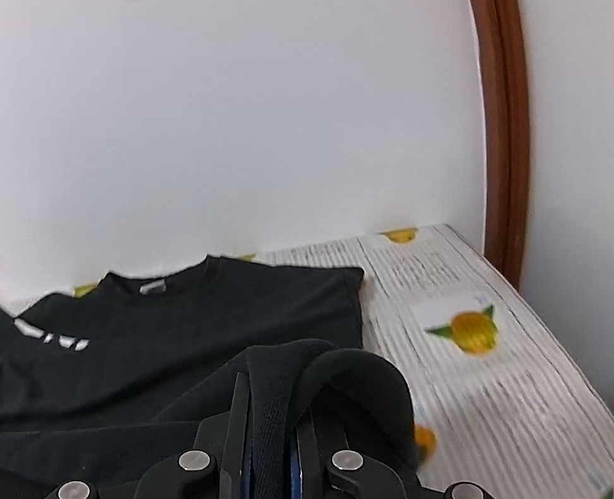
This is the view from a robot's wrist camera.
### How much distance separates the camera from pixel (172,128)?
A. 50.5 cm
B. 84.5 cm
A. 50.5 cm

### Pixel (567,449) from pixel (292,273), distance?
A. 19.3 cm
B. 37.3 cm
B. 37.3 cm

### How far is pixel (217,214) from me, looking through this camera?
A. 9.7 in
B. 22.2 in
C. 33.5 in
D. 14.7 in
B. 22.2 in

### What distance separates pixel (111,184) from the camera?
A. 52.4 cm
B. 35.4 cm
A. 52.4 cm

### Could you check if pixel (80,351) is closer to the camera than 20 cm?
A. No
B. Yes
A. No

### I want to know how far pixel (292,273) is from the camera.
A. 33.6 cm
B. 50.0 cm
B. 50.0 cm

